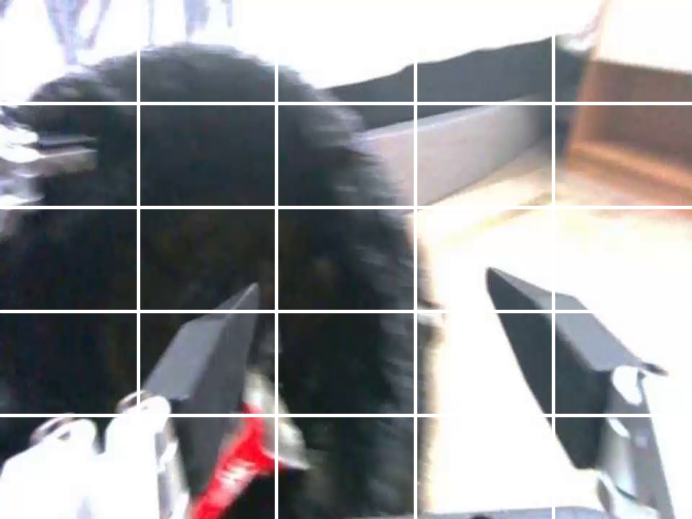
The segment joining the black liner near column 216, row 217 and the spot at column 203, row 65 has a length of 8.8 centimetres.
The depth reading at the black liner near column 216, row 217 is 27.0 centimetres.
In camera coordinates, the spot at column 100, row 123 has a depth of 21.1 centimetres.
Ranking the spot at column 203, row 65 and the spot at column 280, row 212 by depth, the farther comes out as the spot at column 280, row 212.
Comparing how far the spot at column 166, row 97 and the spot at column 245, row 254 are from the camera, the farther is the spot at column 245, row 254.
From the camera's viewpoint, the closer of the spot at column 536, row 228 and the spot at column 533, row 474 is the spot at column 533, row 474.
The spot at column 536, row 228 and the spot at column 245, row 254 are 89.4 centimetres apart.
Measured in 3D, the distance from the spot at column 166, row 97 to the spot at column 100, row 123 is 4.0 centimetres.
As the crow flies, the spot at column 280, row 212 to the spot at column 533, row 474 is 42.7 centimetres.
